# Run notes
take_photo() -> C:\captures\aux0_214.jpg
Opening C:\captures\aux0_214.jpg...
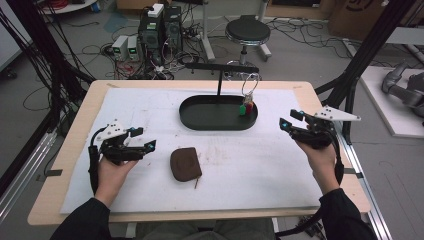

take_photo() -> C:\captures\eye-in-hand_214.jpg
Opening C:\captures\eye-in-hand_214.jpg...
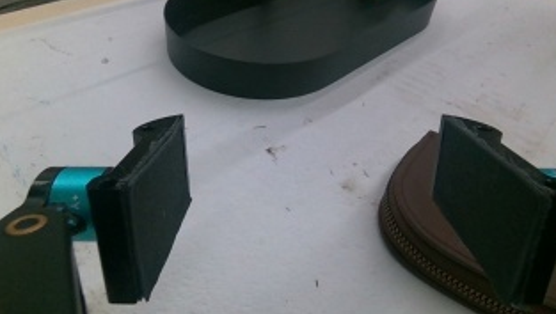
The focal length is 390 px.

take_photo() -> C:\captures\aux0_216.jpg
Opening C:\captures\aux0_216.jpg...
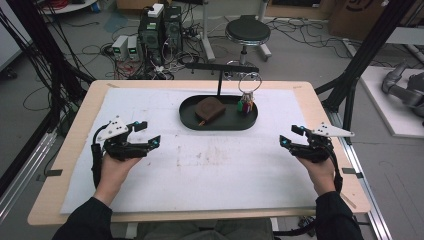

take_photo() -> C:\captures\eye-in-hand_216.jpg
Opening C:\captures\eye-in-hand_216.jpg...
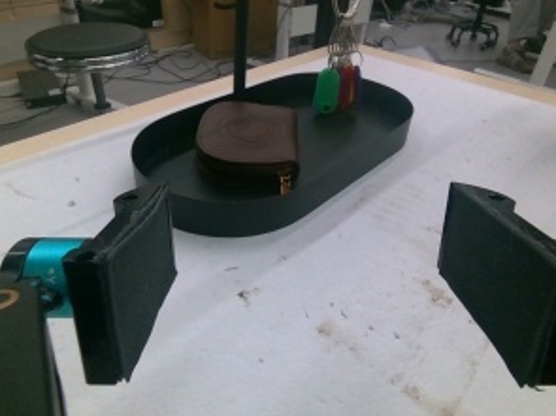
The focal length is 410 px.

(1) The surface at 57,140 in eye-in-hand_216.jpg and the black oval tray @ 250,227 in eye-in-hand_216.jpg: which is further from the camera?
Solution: The surface at 57,140 in eye-in-hand_216.jpg
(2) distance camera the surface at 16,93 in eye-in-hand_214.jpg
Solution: Roughly 25.8cm
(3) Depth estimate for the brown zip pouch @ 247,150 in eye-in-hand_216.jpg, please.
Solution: Roughly 32.3cm
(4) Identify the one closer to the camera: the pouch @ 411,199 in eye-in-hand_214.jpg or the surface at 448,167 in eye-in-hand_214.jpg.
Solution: The surface at 448,167 in eye-in-hand_214.jpg
